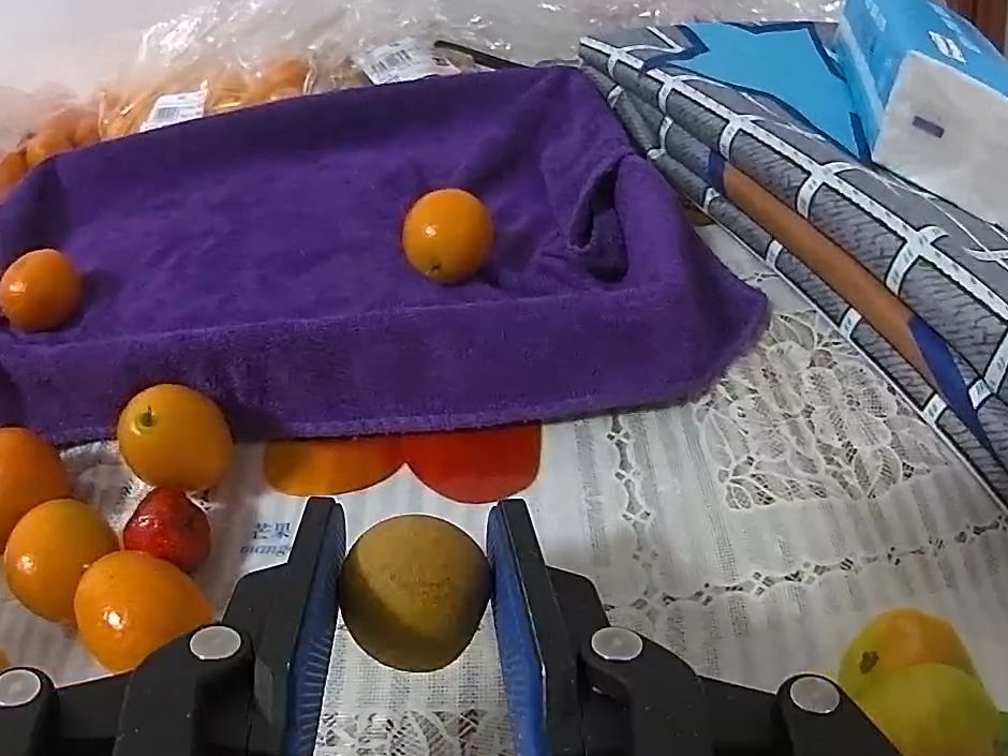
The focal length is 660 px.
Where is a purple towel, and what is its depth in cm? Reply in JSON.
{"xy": [233, 247], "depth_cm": 29.1}
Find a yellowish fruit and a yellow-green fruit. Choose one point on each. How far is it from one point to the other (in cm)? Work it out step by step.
Yellowish fruit: at (900, 639), depth ≈ 11.4 cm
Yellow-green fruit: at (412, 586), depth ≈ 10.4 cm
Gap across the image ≈ 11.9 cm
Depth gap = 11.4 − 10.4 = 1.0 cm
Total distance = √(gap across the image² + depth gap²) = √(11.9² + 1.0²) = 11.9 cm
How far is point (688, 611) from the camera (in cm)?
13.6
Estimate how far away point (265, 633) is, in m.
0.082
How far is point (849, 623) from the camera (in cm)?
12.2
